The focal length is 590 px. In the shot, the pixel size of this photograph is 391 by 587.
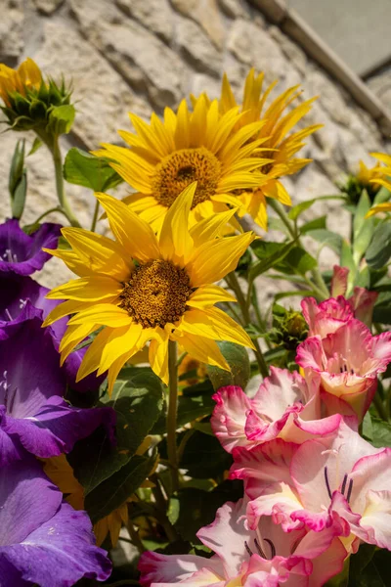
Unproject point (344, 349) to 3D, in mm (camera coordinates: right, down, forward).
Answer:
(117, 44, 465)

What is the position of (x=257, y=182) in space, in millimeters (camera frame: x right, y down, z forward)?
(57, -102, 542)

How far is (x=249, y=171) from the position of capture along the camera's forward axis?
0.57m

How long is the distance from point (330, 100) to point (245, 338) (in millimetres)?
1700

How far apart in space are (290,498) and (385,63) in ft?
7.63

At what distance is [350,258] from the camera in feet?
2.44

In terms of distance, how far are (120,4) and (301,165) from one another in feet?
3.14

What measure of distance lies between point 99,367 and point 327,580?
0.67ft

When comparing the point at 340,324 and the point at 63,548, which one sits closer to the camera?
the point at 63,548

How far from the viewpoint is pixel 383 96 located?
2.32m

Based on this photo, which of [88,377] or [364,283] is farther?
[364,283]

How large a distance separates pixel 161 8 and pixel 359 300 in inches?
45.2

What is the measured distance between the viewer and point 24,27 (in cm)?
116

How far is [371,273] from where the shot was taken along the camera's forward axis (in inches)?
28.9

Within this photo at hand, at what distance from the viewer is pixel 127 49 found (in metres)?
1.33

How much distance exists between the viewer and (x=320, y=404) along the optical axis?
0.44m

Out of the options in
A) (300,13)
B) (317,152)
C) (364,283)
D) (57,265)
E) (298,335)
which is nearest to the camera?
(298,335)

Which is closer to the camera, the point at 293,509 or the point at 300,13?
the point at 293,509

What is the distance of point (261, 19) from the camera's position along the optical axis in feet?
5.98

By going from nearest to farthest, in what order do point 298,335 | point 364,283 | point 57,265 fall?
point 298,335 → point 364,283 → point 57,265

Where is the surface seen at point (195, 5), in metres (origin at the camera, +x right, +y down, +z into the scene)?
(0.00, -0.77, 1.57)

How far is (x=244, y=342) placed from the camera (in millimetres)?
413

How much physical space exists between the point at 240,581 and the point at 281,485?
0.06 m
